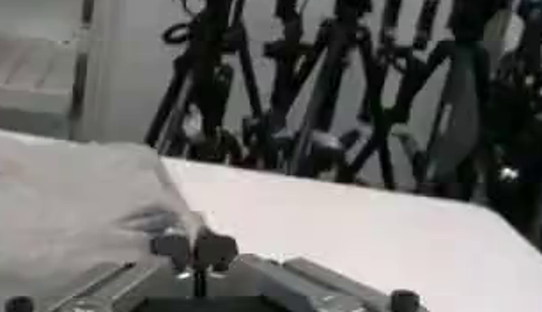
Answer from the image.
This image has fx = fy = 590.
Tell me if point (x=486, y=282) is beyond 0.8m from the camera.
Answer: No
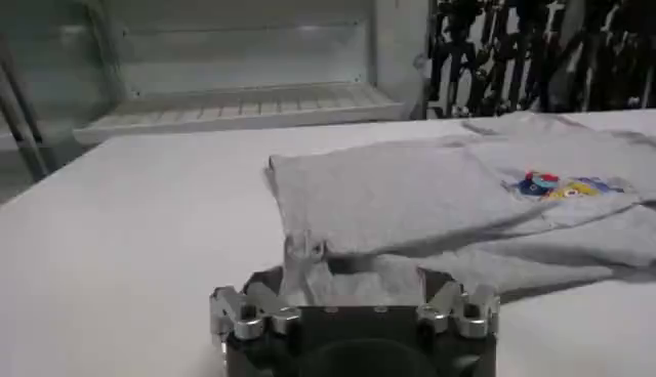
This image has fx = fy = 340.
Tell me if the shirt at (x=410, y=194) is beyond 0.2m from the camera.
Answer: Yes
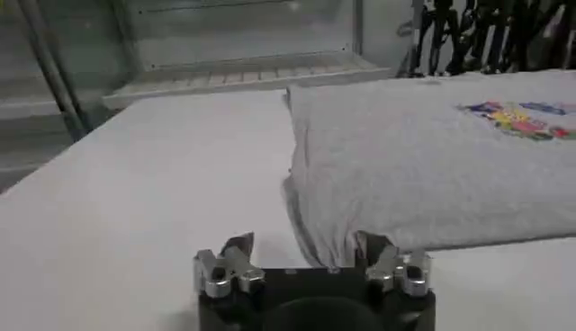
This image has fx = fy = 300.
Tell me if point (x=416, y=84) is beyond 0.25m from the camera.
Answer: Yes
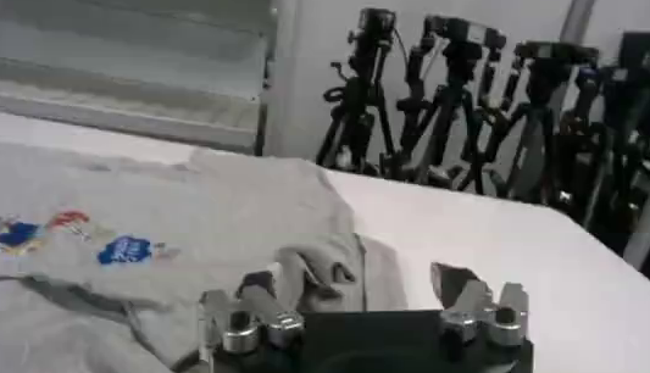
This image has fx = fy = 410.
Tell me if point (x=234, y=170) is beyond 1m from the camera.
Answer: No
